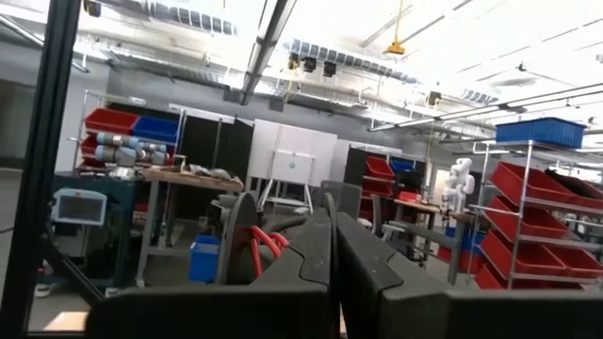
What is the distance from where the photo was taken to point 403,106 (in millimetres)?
5279

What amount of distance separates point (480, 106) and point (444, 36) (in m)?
1.720

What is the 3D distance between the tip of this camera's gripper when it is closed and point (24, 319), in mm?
732

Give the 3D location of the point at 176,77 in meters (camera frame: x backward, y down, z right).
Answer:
(-5.094, -1.569, -2.120)

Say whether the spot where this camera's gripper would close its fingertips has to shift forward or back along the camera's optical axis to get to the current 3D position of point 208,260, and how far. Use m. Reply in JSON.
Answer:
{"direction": "forward", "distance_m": 1.947}

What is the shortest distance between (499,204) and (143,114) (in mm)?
4226

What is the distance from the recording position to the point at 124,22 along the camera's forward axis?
425.6 cm

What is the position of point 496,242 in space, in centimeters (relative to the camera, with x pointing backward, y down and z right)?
(-284.4, 67.2, 181.7)

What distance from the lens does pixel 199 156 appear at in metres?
4.019

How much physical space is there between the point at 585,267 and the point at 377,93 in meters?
3.500

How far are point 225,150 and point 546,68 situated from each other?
428.8cm

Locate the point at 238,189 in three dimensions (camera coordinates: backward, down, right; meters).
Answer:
(-2.465, 0.151, -0.517)

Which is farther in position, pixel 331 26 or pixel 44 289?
pixel 331 26

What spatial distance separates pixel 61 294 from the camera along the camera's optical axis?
6.970 ft

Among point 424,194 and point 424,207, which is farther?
point 424,194

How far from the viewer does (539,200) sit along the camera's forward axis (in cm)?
266.1

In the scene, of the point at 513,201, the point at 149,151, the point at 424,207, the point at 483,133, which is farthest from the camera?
the point at 483,133

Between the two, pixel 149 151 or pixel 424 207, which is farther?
pixel 424 207

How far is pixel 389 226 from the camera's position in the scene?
357.6 cm

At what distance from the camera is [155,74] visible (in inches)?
201.95

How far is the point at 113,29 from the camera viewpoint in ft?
14.186

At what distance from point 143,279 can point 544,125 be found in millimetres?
3587

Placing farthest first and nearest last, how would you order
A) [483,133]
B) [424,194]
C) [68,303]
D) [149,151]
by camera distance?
[483,133] → [424,194] → [149,151] → [68,303]

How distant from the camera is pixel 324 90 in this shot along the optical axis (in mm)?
5256

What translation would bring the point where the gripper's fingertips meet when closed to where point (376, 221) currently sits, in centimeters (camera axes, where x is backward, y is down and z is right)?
(-354.7, 58.9, 87.1)

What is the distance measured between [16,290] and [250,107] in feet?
16.482

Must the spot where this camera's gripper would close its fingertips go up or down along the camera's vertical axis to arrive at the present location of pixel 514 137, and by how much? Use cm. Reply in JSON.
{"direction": "up", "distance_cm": 33.8}
